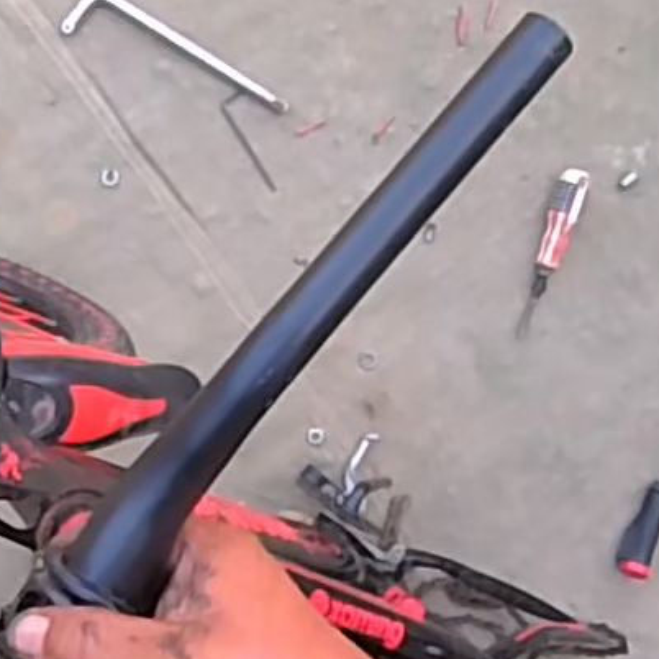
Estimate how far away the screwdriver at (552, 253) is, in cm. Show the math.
Edges: (578, 168), (517, 338)
True span across the view ≈ 20.1 cm
Span in the image = sqrt((578 - 517)^2 + (338 - 168)^2) = 181 px
Focal length ≈ 1050 px
Distance from the camera = focal length * true span / span in the image = 1050 * 20.1 / 181 = 116.6 cm
